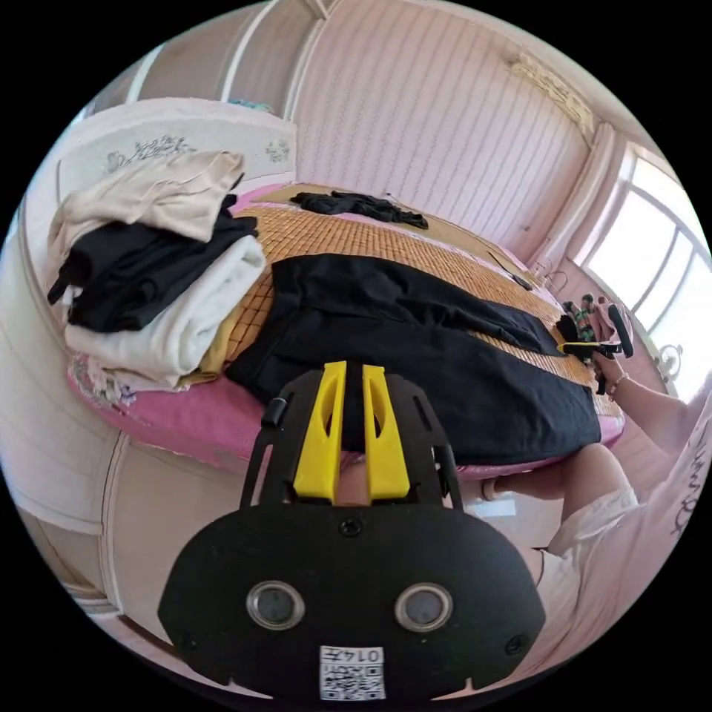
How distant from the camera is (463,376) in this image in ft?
1.291

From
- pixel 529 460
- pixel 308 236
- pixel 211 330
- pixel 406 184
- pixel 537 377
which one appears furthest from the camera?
pixel 406 184

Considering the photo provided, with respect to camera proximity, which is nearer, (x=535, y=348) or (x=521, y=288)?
(x=535, y=348)

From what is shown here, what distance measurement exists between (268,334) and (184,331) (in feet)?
0.476

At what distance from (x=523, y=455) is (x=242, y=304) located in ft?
2.279

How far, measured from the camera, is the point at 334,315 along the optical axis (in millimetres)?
385

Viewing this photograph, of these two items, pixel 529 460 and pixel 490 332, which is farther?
pixel 490 332

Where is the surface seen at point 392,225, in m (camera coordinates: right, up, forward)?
(0.193, 0.792, 1.044)

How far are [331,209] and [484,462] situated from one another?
4.055 feet

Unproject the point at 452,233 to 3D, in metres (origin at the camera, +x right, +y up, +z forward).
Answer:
(0.747, 1.032, 1.382)

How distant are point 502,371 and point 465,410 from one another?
164 millimetres

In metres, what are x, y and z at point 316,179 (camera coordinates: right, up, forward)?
(-0.428, 1.832, 1.581)

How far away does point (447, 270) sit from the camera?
79.9 centimetres

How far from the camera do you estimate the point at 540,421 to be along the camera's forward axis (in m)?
0.380

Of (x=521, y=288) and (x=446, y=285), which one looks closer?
(x=446, y=285)

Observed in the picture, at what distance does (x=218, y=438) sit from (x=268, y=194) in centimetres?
151.9

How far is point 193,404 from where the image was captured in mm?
270

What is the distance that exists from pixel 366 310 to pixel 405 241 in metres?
0.699

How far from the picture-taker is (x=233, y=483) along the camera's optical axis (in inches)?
25.15

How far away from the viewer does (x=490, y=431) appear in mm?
346

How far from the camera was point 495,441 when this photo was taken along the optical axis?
0.338 meters

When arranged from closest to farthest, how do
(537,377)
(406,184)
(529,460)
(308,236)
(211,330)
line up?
1. (211,330)
2. (529,460)
3. (537,377)
4. (308,236)
5. (406,184)

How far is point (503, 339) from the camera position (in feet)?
1.725
